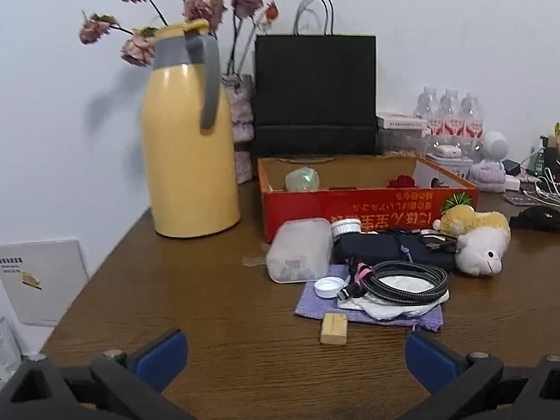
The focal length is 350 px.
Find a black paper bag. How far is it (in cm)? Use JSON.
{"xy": [316, 91], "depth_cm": 65.8}
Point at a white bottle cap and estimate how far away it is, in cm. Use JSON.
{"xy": [328, 287], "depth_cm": 34.7}
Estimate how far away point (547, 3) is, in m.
0.62
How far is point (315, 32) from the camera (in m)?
0.69
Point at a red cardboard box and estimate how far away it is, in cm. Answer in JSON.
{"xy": [367, 204], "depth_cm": 46.6}
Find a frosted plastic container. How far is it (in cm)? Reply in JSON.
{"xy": [299, 251], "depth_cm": 37.3}
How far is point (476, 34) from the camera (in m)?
0.68
